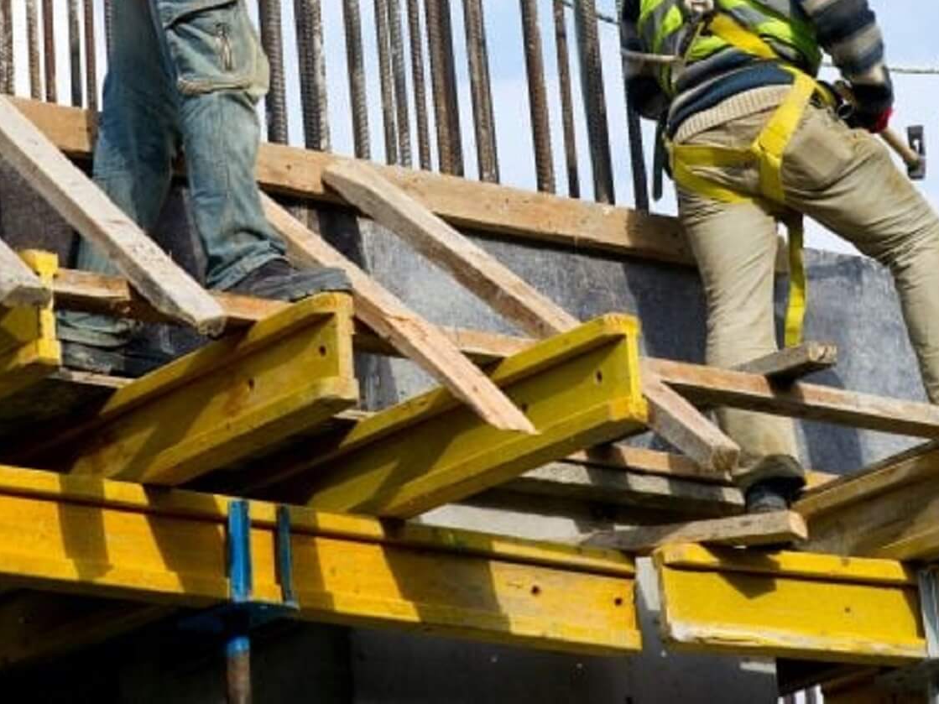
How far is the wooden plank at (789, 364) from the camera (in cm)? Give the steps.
Edges: (740, 370), (837, 352)
Real size ≈ 25.4 cm
Size in pixels = √((837 - 740)² + (370 - 352)²) = 99 px
Focal length ≈ 3260 px
Distance = focal length × real size / size in pixels = 3260 × 25.4 / 99 = 836.4 cm
